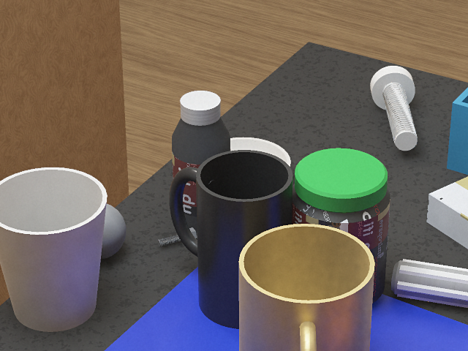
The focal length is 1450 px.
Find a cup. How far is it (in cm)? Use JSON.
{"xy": [52, 259], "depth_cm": 97.5}
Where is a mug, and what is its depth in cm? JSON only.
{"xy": [229, 220], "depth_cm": 97.2}
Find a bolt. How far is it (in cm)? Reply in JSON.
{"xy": [395, 102], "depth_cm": 123.7}
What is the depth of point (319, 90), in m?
1.31
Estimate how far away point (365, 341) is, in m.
0.93
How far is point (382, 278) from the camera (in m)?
1.03
